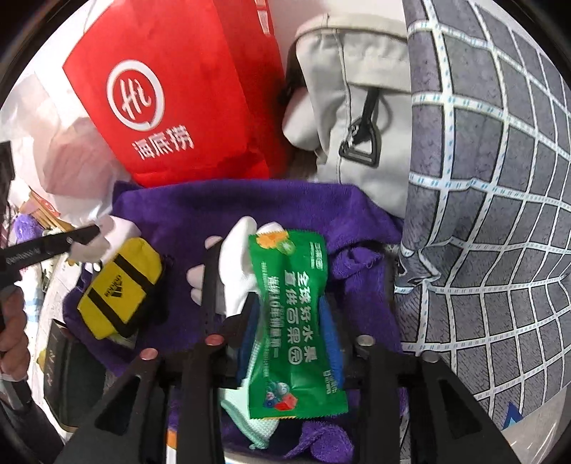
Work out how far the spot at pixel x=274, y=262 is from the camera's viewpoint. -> 0.139 m, roughly.
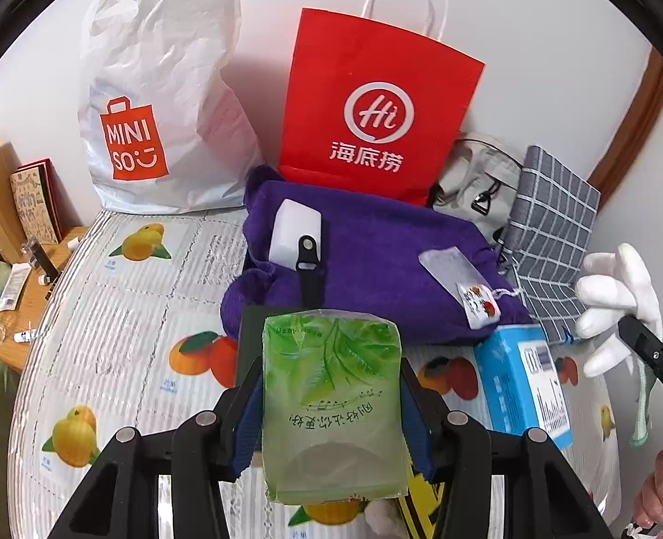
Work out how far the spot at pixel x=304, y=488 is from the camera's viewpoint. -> 0.076 m, roughly.
